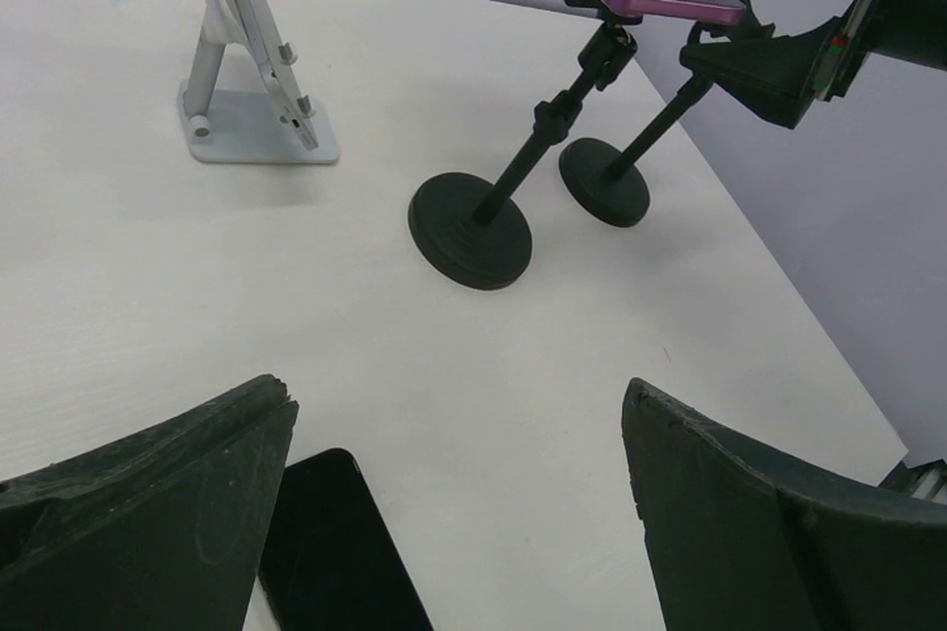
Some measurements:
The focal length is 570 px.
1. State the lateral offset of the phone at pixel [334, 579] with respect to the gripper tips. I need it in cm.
It's 6.8 cm to the left.
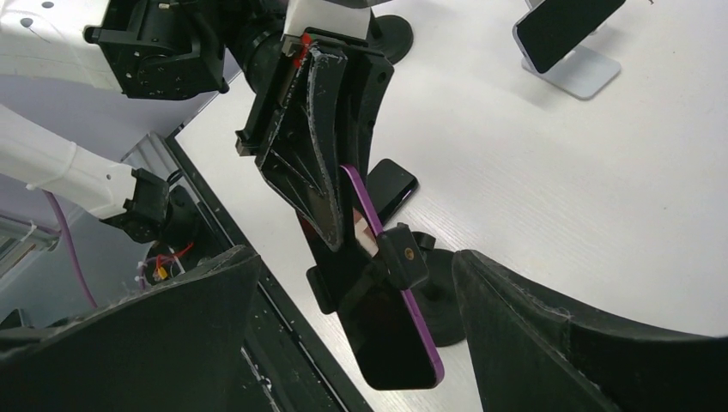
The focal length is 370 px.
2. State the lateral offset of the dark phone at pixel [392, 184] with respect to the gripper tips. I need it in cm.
It's 4.5 cm to the right.
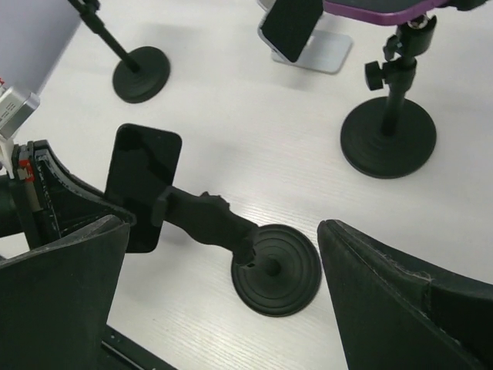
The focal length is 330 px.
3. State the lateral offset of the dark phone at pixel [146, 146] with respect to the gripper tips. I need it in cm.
It's 8.3 cm to the left.
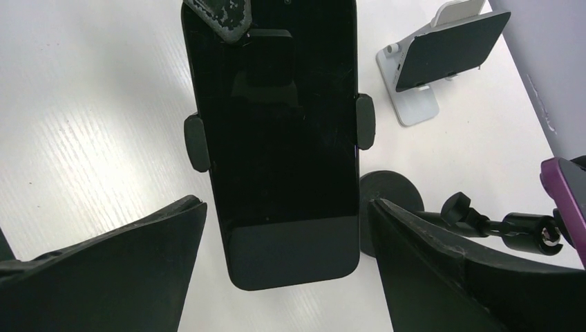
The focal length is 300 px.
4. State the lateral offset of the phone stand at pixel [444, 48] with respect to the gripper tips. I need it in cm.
It's 16.9 cm to the right.
